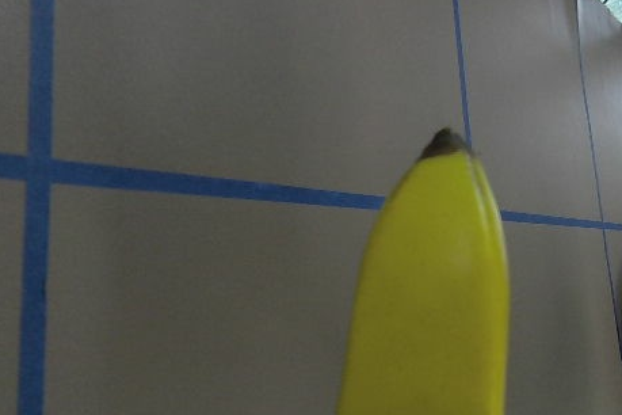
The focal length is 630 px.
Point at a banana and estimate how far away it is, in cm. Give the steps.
Pixel: (422, 396)
Edge pixels: (356, 294), (507, 300)
Apparent span = sqrt((507 - 356)^2 + (300 - 294)^2) = 151 px
Physical span ≈ 3.0 cm
Distance = focal length * physical span / apparent span = 630 * 3.0 / 151 = 12.5 cm
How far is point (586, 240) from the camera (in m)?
0.815
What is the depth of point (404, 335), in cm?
12.4
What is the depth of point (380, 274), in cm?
12.9
